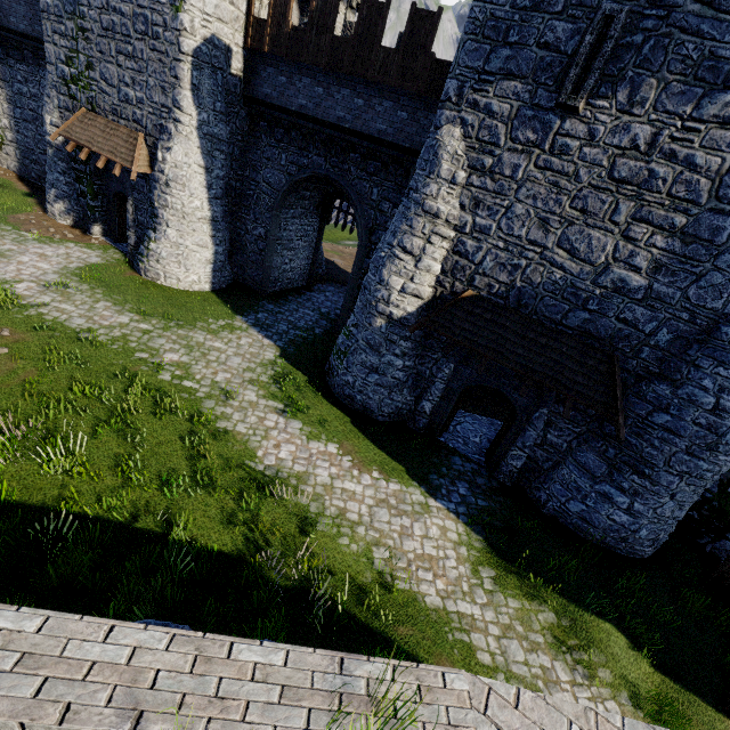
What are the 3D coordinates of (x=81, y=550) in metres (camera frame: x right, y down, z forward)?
(-5.19, 3.39, 6.68)

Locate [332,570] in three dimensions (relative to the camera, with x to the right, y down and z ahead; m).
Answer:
(-0.72, 4.53, 8.03)

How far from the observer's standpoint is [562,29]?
8.25 m

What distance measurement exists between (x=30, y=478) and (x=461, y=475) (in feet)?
36.6

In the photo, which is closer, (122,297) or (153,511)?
(153,511)

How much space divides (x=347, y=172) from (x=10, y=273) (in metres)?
13.9

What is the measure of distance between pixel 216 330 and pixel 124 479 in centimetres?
783

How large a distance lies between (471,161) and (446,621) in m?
11.3

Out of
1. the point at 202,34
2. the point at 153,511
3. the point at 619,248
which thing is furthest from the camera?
the point at 202,34

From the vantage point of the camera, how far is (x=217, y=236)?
17.4 meters

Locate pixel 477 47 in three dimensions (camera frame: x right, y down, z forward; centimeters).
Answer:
(280, -792, 910)

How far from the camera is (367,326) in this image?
12359 millimetres

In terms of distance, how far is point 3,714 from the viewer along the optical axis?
189 centimetres

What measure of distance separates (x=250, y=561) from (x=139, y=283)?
14.2 m

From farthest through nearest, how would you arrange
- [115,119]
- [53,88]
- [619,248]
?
1. [53,88]
2. [115,119]
3. [619,248]

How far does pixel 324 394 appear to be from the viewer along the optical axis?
1352 cm

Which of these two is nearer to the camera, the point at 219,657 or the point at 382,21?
the point at 219,657

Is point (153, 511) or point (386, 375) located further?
point (386, 375)

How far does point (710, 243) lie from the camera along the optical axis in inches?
322

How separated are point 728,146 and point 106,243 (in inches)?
953

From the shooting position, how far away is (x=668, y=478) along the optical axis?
9281 mm

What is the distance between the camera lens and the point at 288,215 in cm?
1825

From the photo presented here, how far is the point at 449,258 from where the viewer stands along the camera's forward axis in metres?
11.0
